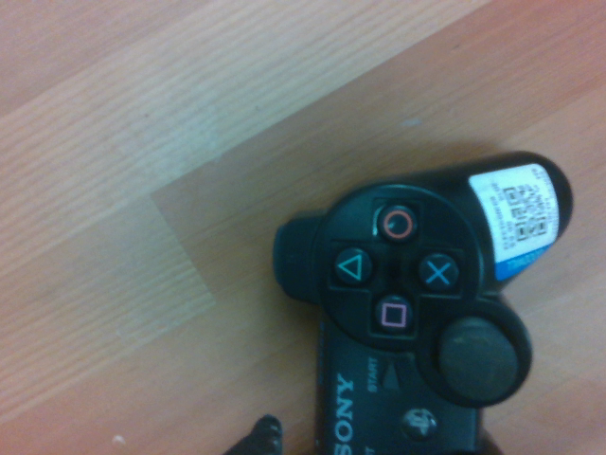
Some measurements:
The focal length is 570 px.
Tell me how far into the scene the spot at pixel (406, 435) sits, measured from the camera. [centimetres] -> 16.0 centimetres
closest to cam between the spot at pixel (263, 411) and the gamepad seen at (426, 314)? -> The gamepad seen at (426, 314)
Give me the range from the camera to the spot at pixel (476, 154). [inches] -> 7.9 inches
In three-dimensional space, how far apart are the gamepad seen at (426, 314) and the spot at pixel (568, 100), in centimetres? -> 10.2 centimetres
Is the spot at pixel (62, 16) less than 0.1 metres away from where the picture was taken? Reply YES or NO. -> NO
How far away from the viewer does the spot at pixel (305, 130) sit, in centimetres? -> 19.7 centimetres
